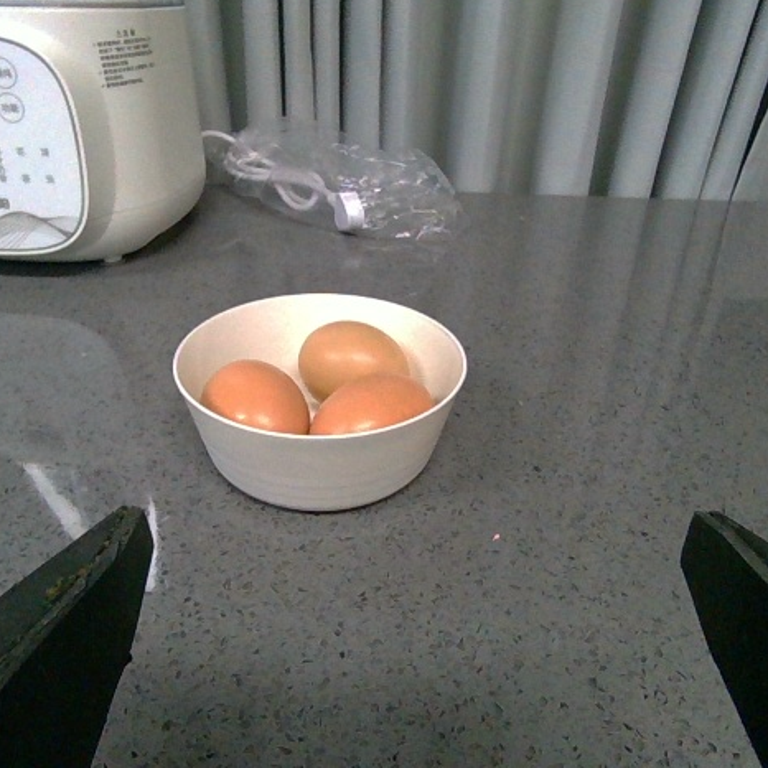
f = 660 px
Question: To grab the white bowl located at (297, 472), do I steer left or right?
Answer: left

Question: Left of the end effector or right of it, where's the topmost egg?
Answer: left

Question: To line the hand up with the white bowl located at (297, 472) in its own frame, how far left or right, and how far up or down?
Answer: left by 2.8 cm, then down by 7.5 cm

